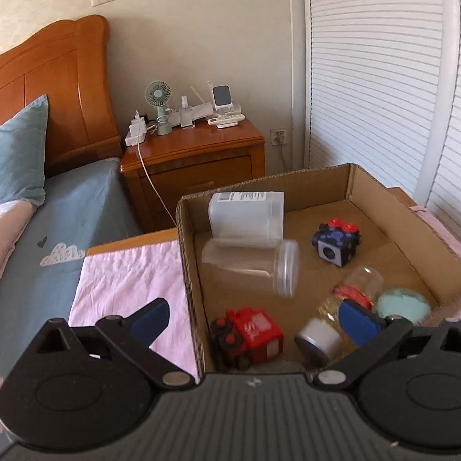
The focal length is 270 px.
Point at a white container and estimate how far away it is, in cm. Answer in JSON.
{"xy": [254, 216], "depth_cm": 28.8}
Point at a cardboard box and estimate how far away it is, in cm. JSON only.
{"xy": [399, 245], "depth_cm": 29.3}
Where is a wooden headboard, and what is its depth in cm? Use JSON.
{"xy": [61, 61], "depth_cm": 60.5}
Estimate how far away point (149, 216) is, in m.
0.873
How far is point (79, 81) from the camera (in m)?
0.664
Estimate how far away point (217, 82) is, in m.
0.990
